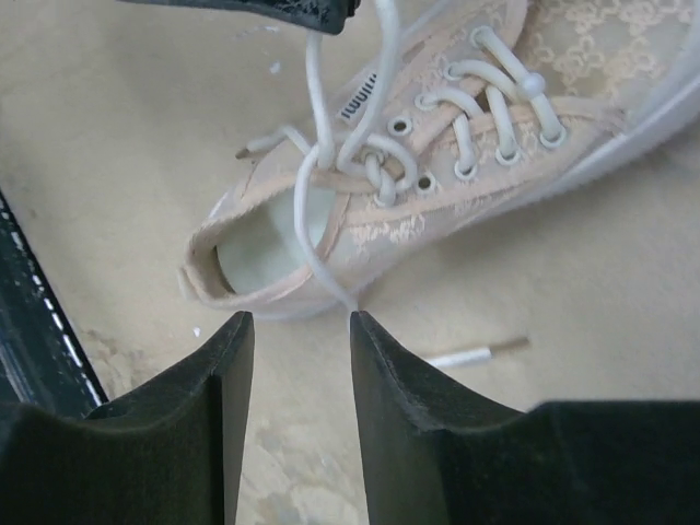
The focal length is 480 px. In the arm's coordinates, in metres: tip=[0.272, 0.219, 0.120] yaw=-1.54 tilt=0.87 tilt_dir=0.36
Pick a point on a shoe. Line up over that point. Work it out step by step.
Shoe: at (517, 95)
Spot straight below the gripper: (350, 296)
Offset right in the picture ~ 0.063 m
Offset up in the picture ~ 0.076 m
Picture right, in the arm's axes = (cos(yaw), sin(yaw)) = (cos(-1.54), sin(-1.54)) = (0.031, -1.000)
Picture up, in the arm's axes = (-sin(yaw), cos(yaw)) = (1.000, 0.031)
Move = offset right * picture right + offset up * picture up = 0.063 * (0.031, -1.000) + 0.076 * (1.000, 0.031) = (0.078, -0.061) m
New position = tip + move = (0.272, 0.219) + (0.078, -0.061) = (0.350, 0.158) m
Distance to move = sqrt(0.078**2 + (-0.061)**2) = 0.099 m
Lined up already (within 0.02 m)? 0.099 >= 0.02, so no
